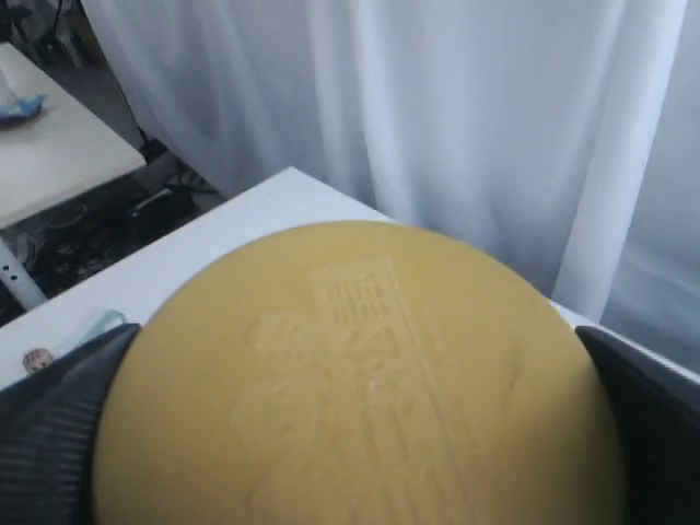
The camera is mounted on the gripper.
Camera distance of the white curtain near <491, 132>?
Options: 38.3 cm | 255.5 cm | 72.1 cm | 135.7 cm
72.1 cm

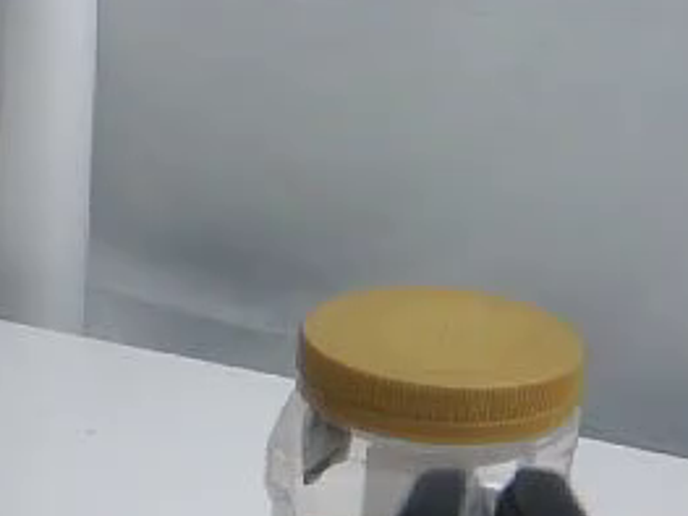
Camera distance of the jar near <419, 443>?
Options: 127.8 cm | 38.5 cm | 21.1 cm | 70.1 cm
38.5 cm

